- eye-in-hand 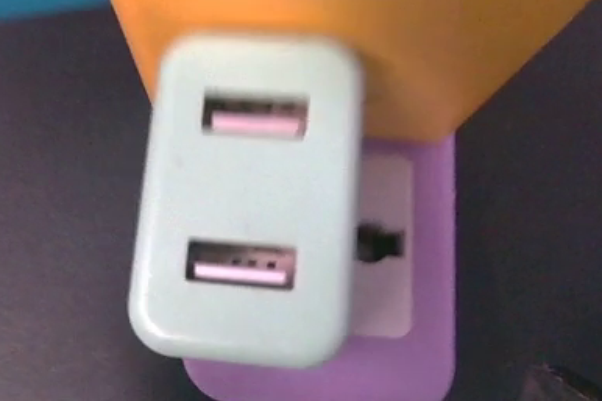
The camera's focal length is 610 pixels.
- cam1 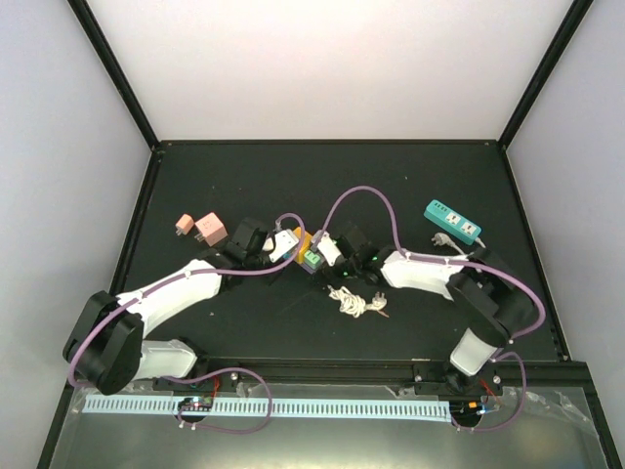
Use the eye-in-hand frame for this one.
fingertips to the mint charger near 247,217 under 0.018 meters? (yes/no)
no
